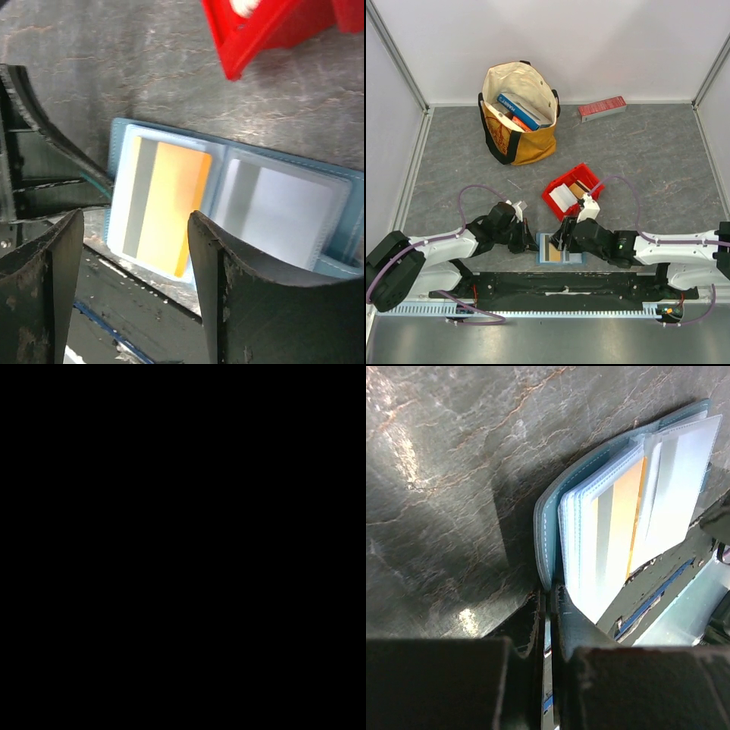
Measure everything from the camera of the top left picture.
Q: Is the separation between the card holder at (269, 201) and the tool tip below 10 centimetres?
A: yep
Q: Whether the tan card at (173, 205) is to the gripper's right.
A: yep
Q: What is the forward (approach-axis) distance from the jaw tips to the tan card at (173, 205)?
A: 3 centimetres
